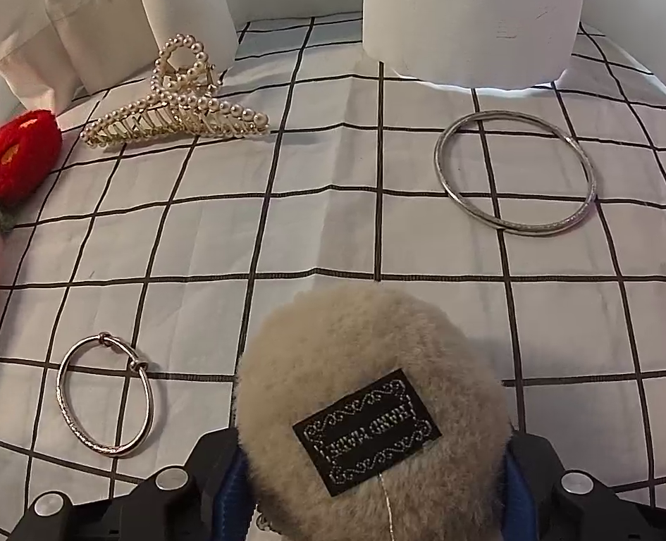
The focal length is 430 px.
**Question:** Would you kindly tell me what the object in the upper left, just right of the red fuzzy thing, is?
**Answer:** It is a hair claw clip decorated with pearl-like beads.

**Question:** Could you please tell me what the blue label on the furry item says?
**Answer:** The label is black, reading "HAND MADE".

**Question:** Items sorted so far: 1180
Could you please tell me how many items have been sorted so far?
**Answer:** 1180 items

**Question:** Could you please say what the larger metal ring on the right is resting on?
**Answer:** The larger metal ring is lying on a white cloth with a dark grid pattern.

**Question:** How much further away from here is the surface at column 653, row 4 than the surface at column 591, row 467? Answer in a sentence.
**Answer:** Compared with the surface at column 591, row 467, the surface at column 653, row 4 is farther from the lens by 5.8 centimetres.

